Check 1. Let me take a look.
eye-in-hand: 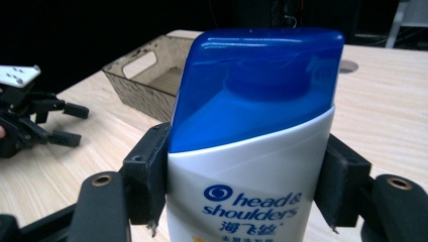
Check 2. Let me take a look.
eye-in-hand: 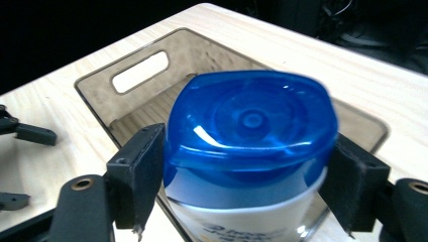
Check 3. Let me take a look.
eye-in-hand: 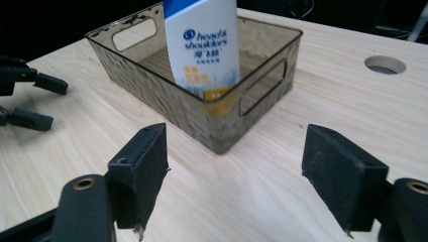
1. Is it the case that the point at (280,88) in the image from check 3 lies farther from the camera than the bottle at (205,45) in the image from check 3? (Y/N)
Y
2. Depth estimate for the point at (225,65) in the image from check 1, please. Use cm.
The point at (225,65) in the image from check 1 sits about 6.1 cm away.
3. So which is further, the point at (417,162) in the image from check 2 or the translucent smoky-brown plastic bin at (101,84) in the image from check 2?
I think the translucent smoky-brown plastic bin at (101,84) in the image from check 2.
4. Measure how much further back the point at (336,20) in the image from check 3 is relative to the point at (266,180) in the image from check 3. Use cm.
The point at (336,20) in the image from check 3 sits 123.2 cm further back.
